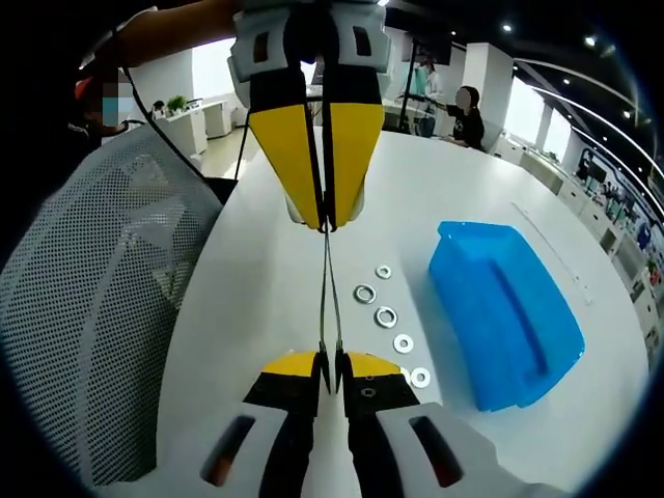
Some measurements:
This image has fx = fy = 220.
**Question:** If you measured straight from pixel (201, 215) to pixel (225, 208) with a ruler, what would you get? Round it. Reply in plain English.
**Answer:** Straight-line distance, pixel (201, 215) to pixel (225, 208): 0.04 metres.

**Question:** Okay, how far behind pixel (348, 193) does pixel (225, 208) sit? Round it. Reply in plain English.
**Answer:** The distance from the camera to pixel (225, 208) exceeds that to pixel (348, 193) by 0.19 metres.

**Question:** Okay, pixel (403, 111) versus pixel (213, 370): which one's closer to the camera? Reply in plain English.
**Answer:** Of pixel (403, 111) and pixel (213, 370), the one in front from the camera's view is pixel (213, 370).

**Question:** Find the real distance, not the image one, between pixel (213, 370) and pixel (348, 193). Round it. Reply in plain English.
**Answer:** As the crow flies, pixel (213, 370) to pixel (348, 193) is 0.15 metres.

